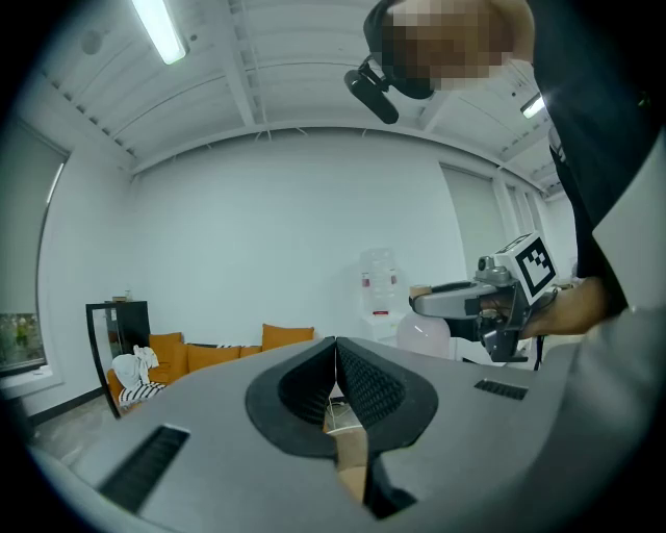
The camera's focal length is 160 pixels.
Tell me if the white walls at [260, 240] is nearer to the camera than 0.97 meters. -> no
